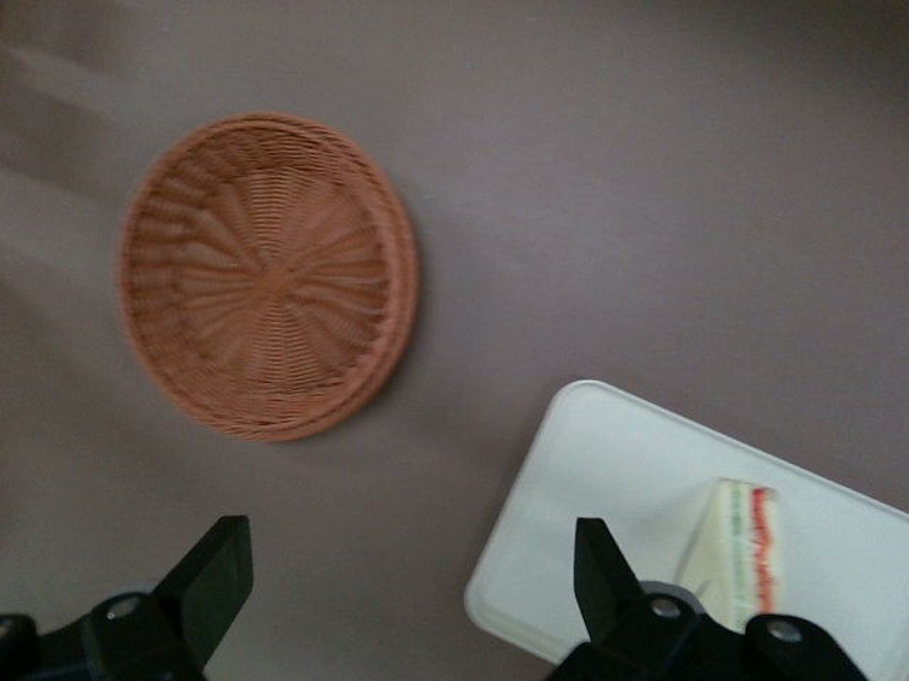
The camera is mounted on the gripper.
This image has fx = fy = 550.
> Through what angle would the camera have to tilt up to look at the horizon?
80°.
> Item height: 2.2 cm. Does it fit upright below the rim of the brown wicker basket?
Yes.
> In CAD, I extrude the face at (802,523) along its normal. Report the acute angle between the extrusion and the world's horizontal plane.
89°.
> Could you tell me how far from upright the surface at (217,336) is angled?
88°.
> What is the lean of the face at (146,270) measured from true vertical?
40°.
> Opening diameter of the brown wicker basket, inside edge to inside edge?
26.8 cm.
